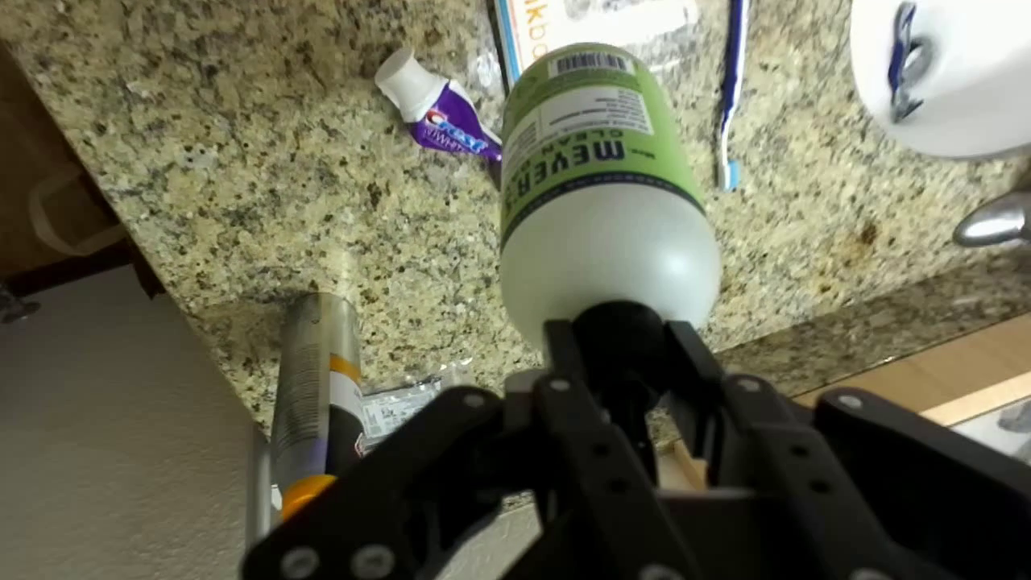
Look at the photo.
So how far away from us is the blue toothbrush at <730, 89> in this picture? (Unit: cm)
That's 42.4 cm.
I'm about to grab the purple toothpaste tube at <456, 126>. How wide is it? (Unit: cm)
Approximately 4.3 cm.
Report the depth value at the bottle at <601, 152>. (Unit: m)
It's about 0.170 m away.
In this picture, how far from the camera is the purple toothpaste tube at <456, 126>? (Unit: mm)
I'd estimate 367 mm.
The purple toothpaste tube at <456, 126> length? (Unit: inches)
About 2.9 in, I think.
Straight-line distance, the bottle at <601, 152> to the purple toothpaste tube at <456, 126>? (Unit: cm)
My estimate is 21.6 cm.
